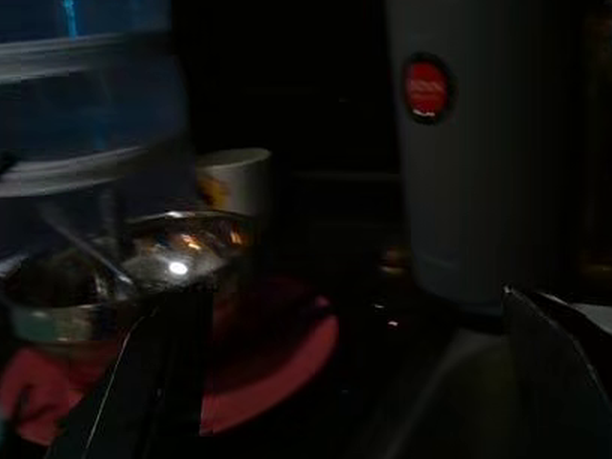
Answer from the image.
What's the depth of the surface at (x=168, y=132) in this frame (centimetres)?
58.3 centimetres
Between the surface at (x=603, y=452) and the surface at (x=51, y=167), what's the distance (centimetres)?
52.1 centimetres
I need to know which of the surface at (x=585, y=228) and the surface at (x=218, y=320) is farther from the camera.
the surface at (x=585, y=228)
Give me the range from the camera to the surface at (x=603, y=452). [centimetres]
7.4 centimetres
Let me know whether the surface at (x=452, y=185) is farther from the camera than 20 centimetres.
yes
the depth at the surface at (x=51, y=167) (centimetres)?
52.1 centimetres
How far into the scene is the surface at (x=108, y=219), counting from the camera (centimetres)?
46.2 centimetres
